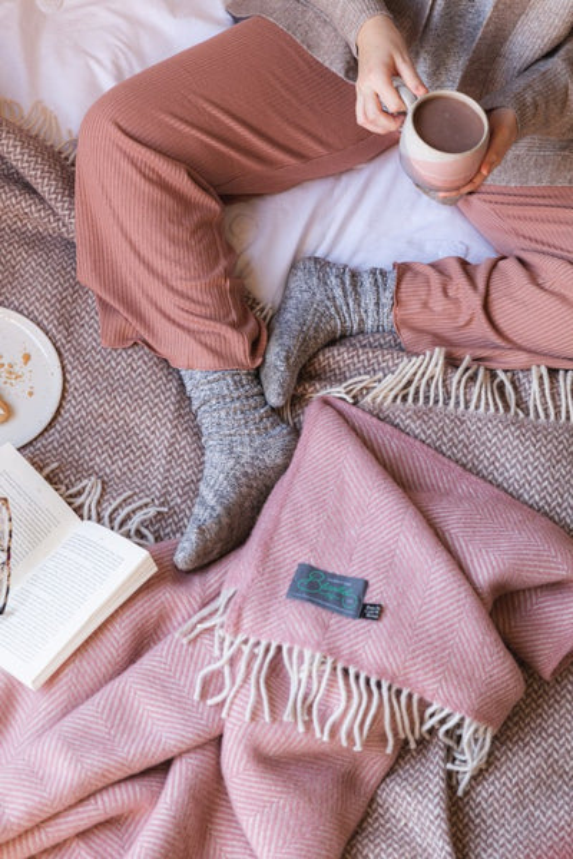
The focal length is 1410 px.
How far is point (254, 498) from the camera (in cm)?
157.7
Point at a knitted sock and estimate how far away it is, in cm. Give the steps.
Position in the image: (231, 461)
Opposite edges: (217, 557), (244, 371)
Span in the image = √((244 - 217)² + (557 - 371)²) = 188 px
True span ≈ 21.3 cm
Distance = focal length · true span / span in the image = 1410 · 21.3 / 188 = 159.8 cm
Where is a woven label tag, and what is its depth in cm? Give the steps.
Position in the image: (328, 590)
Opposite edges: (292, 580), (363, 600)
Span in the image = √((363 - 292)² + (600 - 580)²) = 74 px
True span ≈ 7.6 cm
Distance = focal length · true span / span in the image = 1410 · 7.6 / 74 = 144.8 cm
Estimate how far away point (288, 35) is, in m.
1.641
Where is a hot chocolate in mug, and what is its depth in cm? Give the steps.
Position in the image: (441, 139)
Opposite edges: (437, 90), (447, 202)
Span in the image = √((447 - 437)² + (202 - 90)²) = 112 px
True span ≈ 10.6 cm
Distance = focal length · true span / span in the image = 1410 · 10.6 / 112 = 133.4 cm
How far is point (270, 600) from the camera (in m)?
1.471
